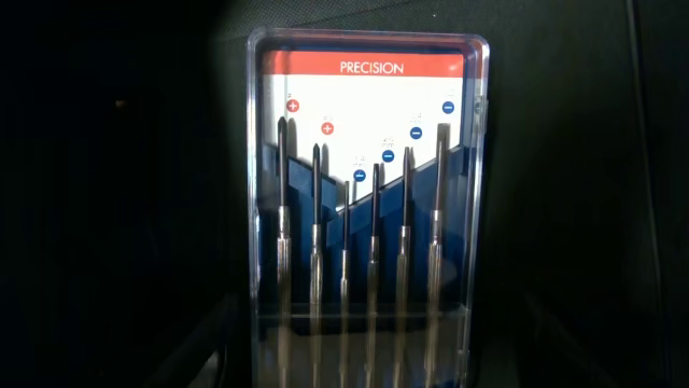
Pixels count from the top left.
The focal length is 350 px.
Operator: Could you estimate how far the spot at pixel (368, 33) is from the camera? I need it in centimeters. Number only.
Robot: 11.5
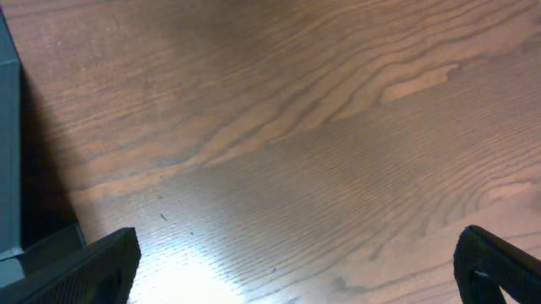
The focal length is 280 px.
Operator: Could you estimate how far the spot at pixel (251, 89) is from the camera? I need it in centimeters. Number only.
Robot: 30.7
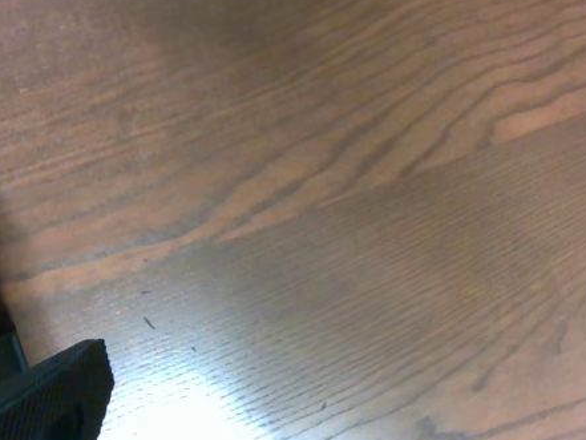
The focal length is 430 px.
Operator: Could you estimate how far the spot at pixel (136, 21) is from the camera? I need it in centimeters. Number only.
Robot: 29.2
